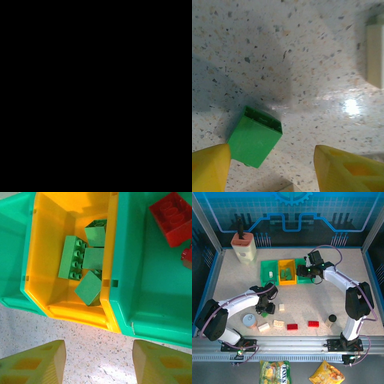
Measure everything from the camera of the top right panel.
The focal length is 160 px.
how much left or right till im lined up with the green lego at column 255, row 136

left 0.012 m

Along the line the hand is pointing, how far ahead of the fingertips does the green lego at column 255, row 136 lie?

0.018 m

